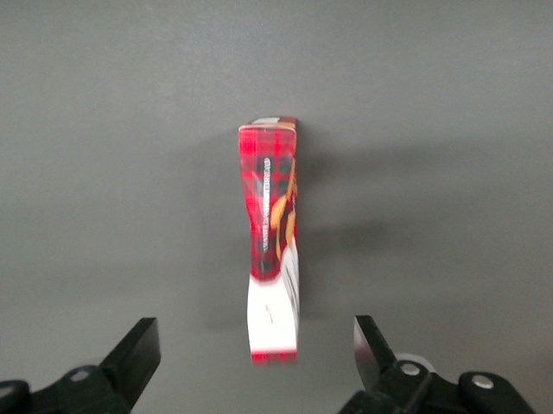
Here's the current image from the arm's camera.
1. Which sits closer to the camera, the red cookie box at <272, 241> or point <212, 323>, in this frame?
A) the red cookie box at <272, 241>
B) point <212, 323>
A)
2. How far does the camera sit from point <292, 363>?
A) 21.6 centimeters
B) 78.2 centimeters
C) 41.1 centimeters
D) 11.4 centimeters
C)
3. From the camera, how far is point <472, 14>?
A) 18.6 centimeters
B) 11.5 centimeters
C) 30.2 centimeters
C)
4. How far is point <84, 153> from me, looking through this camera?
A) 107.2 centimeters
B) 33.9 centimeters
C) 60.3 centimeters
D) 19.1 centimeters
B)
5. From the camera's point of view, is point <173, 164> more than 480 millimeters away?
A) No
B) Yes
A)
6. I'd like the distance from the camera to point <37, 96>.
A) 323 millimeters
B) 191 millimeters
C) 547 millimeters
A)
